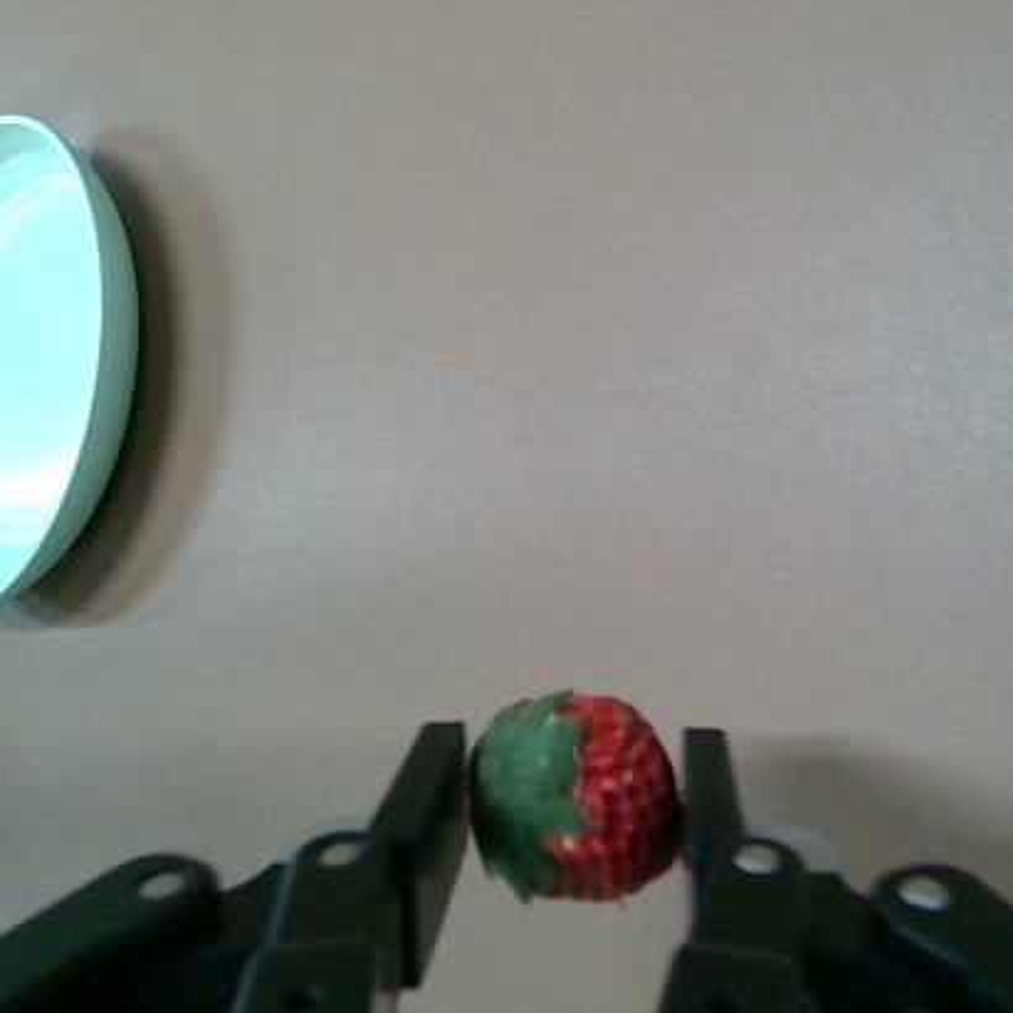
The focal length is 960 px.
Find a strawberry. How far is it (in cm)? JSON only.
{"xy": [574, 811], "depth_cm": 13.7}
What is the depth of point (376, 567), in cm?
27.9
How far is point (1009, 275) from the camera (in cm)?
19.5
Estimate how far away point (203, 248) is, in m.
0.343
